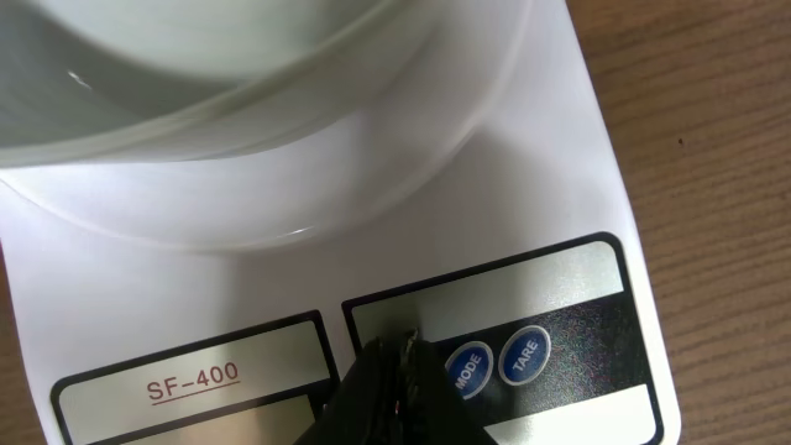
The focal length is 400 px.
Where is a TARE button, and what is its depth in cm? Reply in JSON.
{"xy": [528, 345], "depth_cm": 9.7}
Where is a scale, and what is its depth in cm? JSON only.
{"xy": [190, 344], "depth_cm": 9.6}
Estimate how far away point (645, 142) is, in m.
0.118
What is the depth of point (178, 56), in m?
0.099
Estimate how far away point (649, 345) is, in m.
0.096
